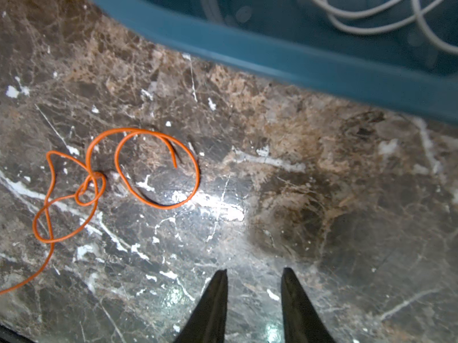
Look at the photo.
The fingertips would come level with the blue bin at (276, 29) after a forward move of four centimetres.
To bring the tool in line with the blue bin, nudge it right.
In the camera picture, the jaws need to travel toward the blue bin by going up.
